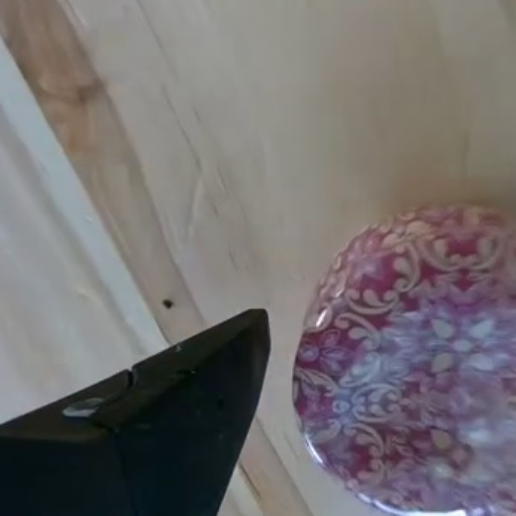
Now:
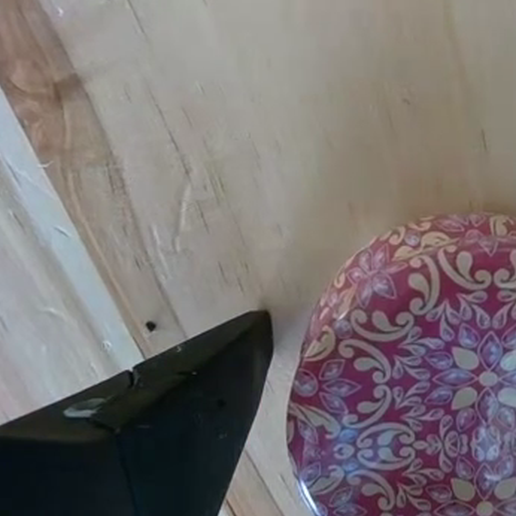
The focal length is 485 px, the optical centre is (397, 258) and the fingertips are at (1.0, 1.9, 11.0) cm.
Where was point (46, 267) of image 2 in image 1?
[74, 253]
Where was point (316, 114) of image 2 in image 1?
[313, 116]
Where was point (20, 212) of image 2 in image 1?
[50, 204]
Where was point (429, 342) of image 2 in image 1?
[411, 315]
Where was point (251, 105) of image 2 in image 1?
[255, 109]
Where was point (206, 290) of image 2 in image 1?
[217, 272]
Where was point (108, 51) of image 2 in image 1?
[127, 60]
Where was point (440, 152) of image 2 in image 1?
[424, 149]
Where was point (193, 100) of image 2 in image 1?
[203, 104]
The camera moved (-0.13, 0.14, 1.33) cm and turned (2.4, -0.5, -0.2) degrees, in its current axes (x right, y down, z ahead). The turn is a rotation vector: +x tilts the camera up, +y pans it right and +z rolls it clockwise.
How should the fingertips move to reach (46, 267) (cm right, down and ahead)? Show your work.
Match in image 1: (74, 253)
Lens distortion: small
With the camera's turn undone = (74, 253) rotated by (-2.4, 0.5, 0.2) degrees = (80, 272)
Disparity in x = 80 − 46 = 34 px
Pixels from centre = 80 − 397 = -317 px
Depth = (focal length × move right − pixels from centre × move ahead) / disparity = (485 × (-0.13) − (-317) × 1.33) / 34 = (-63.05 − (-421.61)) / 34 = 358.56 / 34 = 10.5 cm
Right of the camera = (x − centre x) × depth / focal length = (46 − 397) × 10.5 / 485 = -7.6 cm
Down from the camera = (y − centre y) × depth / focal length = (267 − 258) × 10.5 / 485 = 0.2 cm
Offset = (right, down, depth) − fingertips = (-7.6, 0.2, 10.5) − (1.0, 1.9, 11.0) = (-8.6, -1.7, -0.5) cm
Would the fingertips close on that exact spot? no
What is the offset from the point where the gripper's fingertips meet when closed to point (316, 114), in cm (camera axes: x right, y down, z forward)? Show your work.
Match in image 1: (313, 116)
Lens distortion: small
With the camera's turn undone = (313, 116) rotated by (-2.4, 0.5, 0.2) degrees = (319, 138)
Disparity in y = 138 − 114 = 24 px
Pixels from centre = 138 − 258 = -120 px
Depth = (focal length × move down − pixels from centre × move ahead) / disparity = (485 × 0.14 − (-120) × 1.33) / 24 = (67.9 − (-159.6)) / 24 = 227.5 / 24 = 9.5 cm
Right of the camera = (x − centre x) × depth / focal length = (316 − 397) × 9.5 / 485 = -1.6 cm
Down from the camera = (y − centre y) × depth / focal length = (114 − 258) × 9.5 / 485 = -2.8 cm
Offset = (right, down, depth) − fingertips = (-1.6, -2.8, 9.5) − (1.0, 1.9, 11.0) = (-2.6, -4.7, -1.5) cm
Would the fingertips close on that exact spot? no
